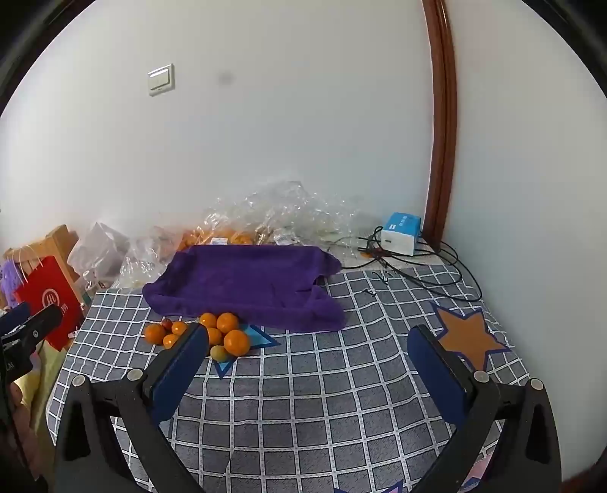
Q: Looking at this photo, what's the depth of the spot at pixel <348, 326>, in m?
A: 0.383 m
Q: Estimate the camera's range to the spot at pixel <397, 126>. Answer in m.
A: 0.552 m
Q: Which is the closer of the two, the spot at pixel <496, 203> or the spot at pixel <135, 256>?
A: The spot at pixel <496, 203>
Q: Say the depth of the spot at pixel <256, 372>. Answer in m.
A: 0.312 m
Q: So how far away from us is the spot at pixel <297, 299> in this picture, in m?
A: 0.440 m
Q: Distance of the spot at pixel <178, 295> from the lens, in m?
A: 0.448 m
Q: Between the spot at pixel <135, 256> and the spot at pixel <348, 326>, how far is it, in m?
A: 0.553 m
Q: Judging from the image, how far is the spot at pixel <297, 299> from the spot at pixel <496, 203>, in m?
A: 0.496 m
